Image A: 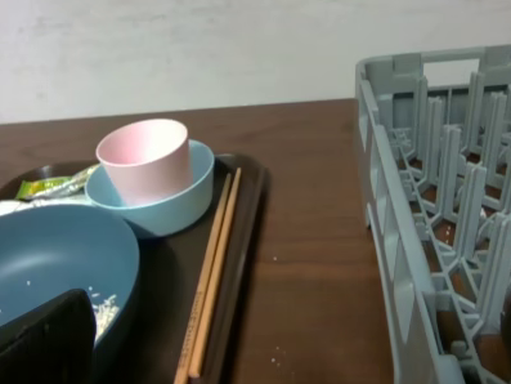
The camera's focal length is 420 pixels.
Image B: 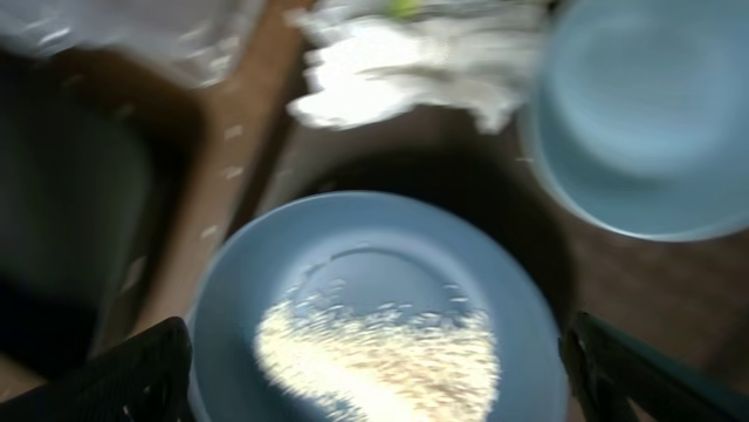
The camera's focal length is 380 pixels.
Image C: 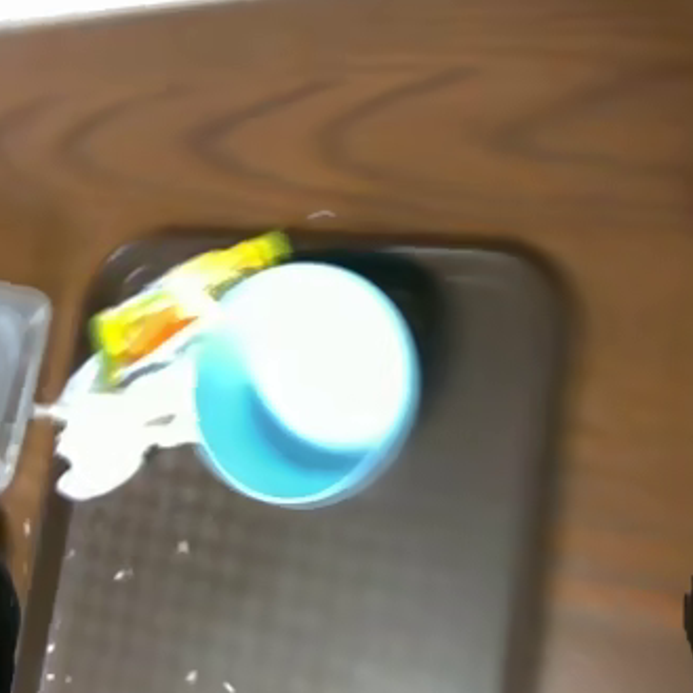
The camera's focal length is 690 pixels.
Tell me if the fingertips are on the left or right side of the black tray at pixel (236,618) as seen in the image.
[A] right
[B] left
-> A
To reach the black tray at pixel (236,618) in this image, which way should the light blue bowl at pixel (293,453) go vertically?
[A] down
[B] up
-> A
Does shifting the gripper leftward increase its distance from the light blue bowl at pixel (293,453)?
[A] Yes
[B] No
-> B
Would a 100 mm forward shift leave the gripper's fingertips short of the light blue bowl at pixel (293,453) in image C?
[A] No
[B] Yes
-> B
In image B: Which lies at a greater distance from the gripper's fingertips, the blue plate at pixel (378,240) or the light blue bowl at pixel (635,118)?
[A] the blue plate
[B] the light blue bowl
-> B
